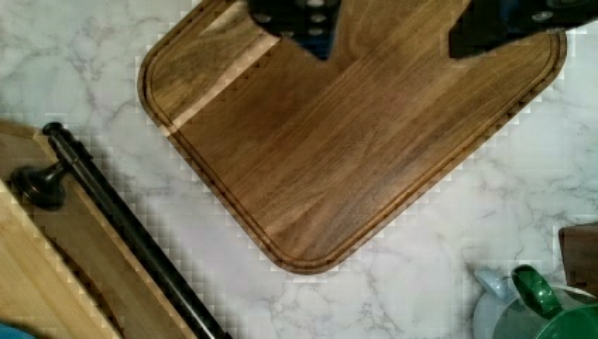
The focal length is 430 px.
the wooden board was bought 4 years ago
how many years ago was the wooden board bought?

it was bought 4 years ago.

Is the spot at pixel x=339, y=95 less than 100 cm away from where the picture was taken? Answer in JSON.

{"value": true}

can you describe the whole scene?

a wooden board with a groove around its edge sits on a white surface with grey marble veins, and dark gripper parts poke in from the top. at the lower left there's light wood with a long black bar handle and a round black knob. at the lower right there are some green and white cups or mugs next to a bit of dark wood.

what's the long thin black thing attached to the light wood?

a black bar handle

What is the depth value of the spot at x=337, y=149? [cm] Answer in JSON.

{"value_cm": 46.1}

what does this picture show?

a brown wooden board with rounded corners lying on a white marble-look surface, with some green and white mugs or cups and a wooden piece with a black handle near the edges.

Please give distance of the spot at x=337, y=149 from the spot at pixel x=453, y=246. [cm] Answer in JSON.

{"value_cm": 15.8}

